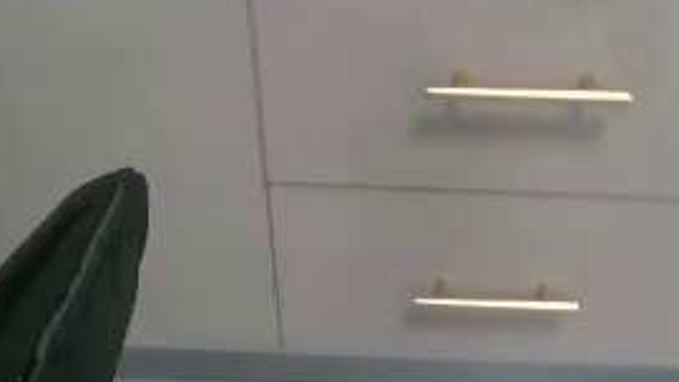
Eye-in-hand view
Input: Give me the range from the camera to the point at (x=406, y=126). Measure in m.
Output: Close to 0.673 m.
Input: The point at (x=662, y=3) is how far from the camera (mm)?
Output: Maybe 591 mm.
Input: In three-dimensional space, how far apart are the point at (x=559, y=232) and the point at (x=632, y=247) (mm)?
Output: Straight line: 73 mm.
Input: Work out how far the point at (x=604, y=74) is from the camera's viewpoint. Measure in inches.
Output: Somewhere near 24.8 in.
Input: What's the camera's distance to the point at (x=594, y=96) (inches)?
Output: 25.0 in from the camera.
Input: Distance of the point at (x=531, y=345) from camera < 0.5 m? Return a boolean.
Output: False
